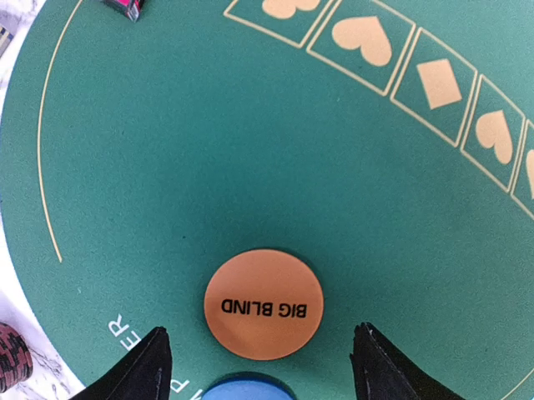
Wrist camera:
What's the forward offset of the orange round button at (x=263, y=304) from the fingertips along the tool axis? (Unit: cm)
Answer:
2.0 centimetres more.
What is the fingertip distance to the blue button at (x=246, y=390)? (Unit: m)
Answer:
Close to 0.039 metres.
